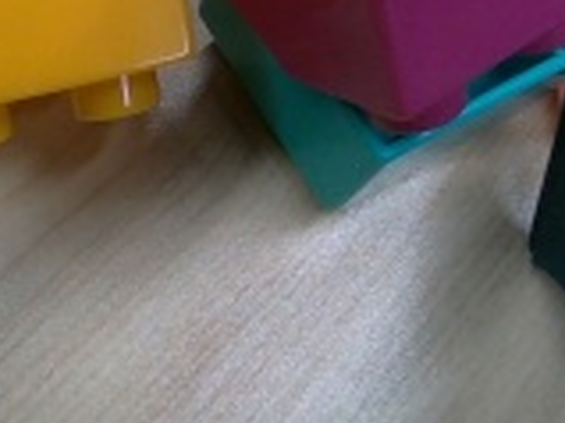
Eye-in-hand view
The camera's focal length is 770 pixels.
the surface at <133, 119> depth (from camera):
100 mm.
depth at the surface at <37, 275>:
92 mm.
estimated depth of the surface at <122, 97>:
77 mm.
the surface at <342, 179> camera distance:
93 mm.
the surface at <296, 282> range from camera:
99 mm.
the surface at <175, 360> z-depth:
93 mm.
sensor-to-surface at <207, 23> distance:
100 mm.
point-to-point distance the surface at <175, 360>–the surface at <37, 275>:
20 mm.
